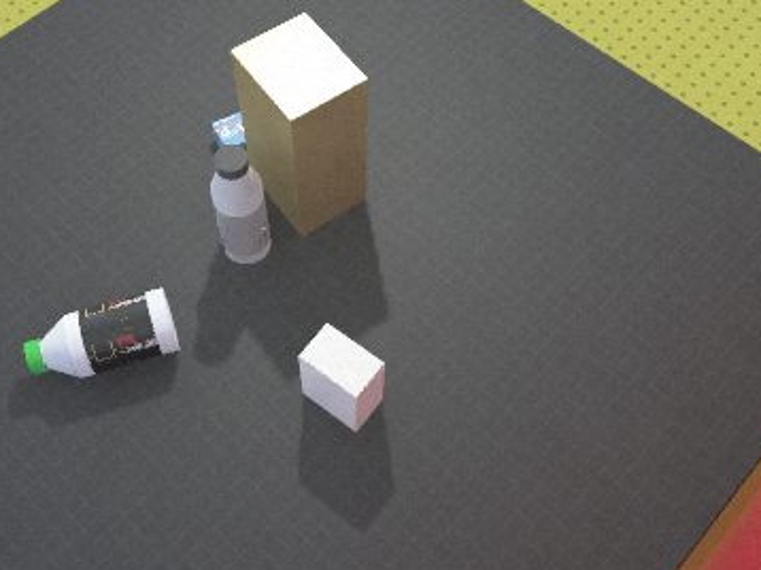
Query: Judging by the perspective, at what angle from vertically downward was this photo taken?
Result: About 28 deg
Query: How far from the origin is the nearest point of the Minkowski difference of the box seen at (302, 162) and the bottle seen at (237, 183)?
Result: About 2.5cm
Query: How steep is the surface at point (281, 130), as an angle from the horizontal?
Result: About 90 deg
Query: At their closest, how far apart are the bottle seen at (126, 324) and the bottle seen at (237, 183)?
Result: About 7.7cm
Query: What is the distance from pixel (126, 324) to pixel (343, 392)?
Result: About 20.7cm
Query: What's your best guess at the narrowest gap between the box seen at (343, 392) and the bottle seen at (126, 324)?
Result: About 11.9cm
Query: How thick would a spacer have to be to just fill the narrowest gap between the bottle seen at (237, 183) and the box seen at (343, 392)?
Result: About 13.1cm
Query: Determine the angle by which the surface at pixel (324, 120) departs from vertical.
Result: About 0 deg
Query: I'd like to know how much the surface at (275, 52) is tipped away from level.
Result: About 0 deg
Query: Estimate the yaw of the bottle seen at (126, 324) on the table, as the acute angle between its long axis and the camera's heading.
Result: About 69 deg
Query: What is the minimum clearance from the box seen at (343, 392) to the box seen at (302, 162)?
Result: About 14.0cm
